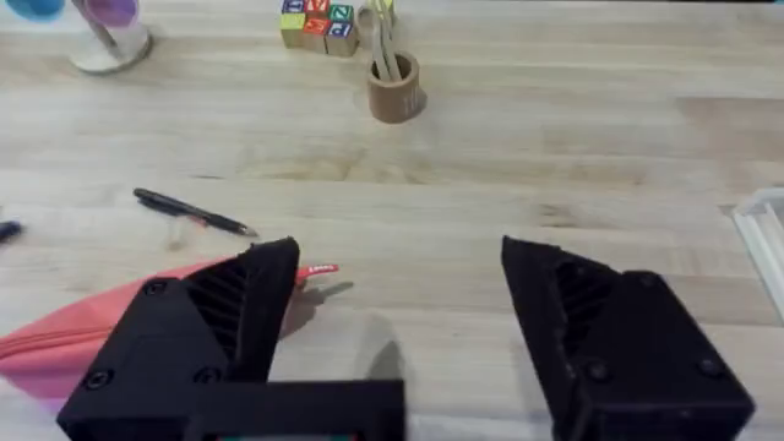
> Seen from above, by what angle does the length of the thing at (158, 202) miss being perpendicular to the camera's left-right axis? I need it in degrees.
66
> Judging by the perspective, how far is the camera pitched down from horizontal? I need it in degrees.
61
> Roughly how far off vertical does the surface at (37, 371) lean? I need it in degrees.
20
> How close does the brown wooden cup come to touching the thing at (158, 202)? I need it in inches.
7.2
